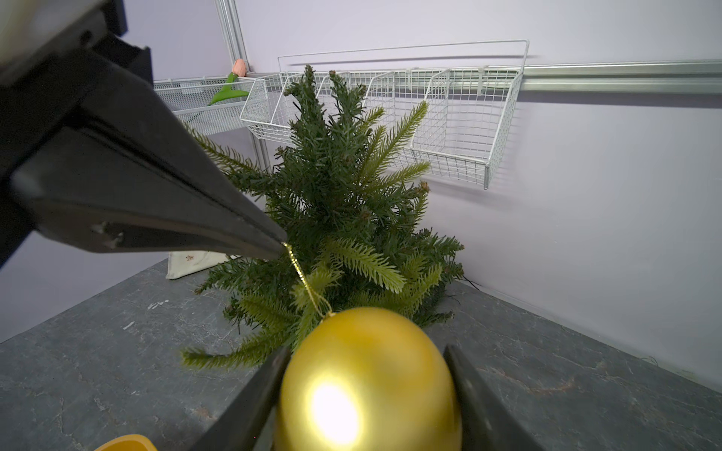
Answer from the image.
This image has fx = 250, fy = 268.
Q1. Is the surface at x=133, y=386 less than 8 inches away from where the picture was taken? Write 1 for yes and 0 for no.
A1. 0

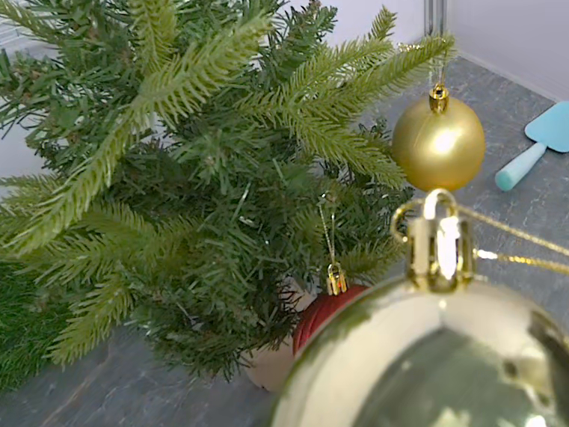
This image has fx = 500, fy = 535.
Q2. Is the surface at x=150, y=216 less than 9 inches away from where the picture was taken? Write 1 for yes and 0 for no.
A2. 0

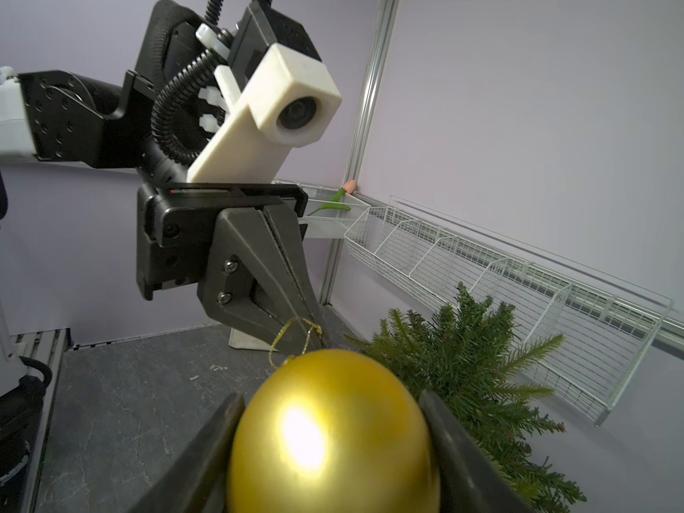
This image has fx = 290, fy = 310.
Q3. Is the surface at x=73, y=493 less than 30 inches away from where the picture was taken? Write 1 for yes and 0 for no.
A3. 1

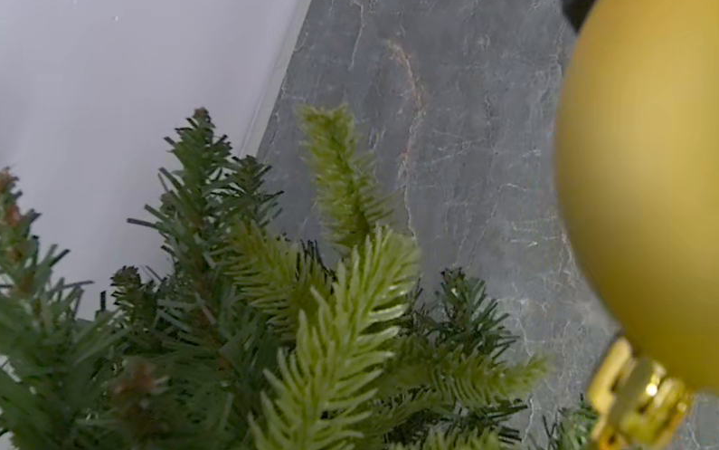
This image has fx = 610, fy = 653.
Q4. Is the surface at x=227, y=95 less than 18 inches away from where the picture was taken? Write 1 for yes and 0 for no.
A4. 0

